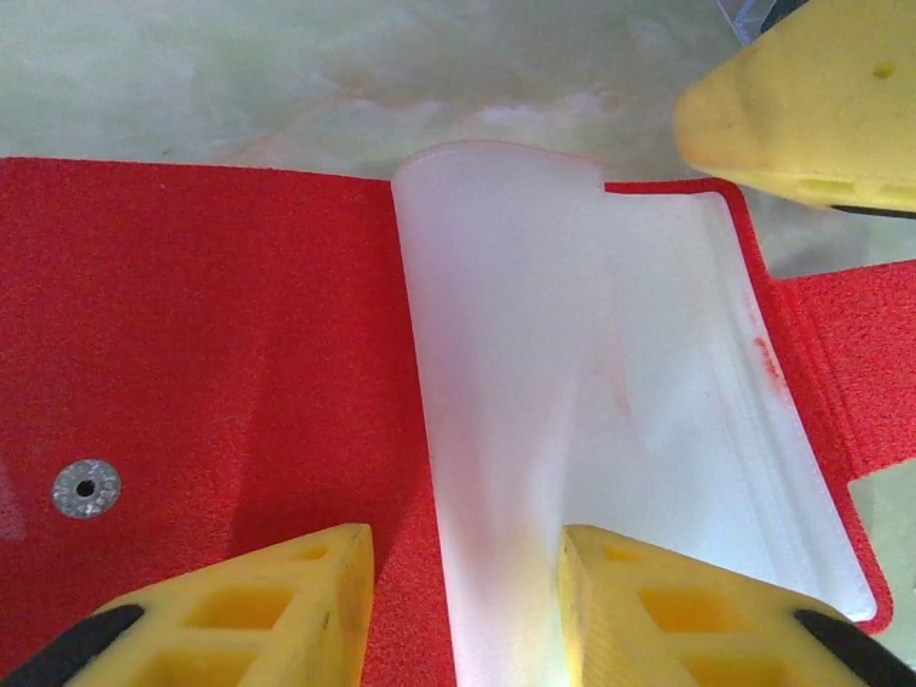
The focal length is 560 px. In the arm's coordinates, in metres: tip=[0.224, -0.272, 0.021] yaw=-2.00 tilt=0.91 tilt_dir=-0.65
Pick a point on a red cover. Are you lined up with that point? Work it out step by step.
Red cover: pixel (205, 321)
Spot straight below the gripper: (462, 519)
Gap right in the image ~ -0.046 m
Gap up in the image ~ 0.032 m
Image right, in the arm's axes = (cos(yaw), sin(yaw)) = (cos(-2.00), sin(-2.00)) = (-0.416, -0.909)
Image up, in the arm's axes = (-sin(yaw), cos(yaw)) = (0.909, -0.416)
Move = gap right * image right + gap up * image up = -0.046 * (-0.416, -0.909) + 0.032 * (0.909, -0.416) = (0.048, 0.029) m
Target = tip + move = (0.224, -0.272) + (0.048, 0.029) = (0.272, -0.243) m
Distance to move = sqrt(0.048**2 + 0.029**2) = 0.056 m
Lined up (within 0.02 m)? 0.056 >= 0.02, so no
